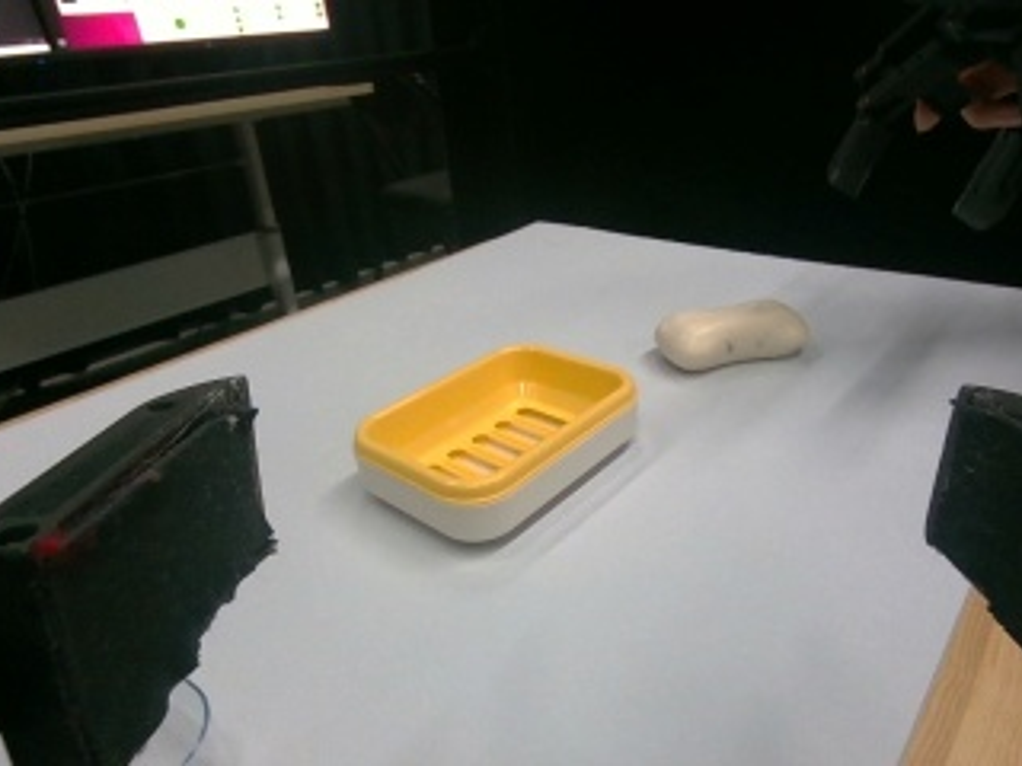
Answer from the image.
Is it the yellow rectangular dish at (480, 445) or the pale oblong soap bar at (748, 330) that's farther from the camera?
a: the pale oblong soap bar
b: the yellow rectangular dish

a

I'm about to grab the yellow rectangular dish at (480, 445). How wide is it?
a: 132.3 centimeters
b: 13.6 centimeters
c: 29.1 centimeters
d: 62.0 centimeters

b

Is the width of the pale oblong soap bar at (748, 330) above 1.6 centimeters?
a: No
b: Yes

b

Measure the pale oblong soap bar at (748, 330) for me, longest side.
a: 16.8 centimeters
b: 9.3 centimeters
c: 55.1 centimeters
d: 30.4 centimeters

b

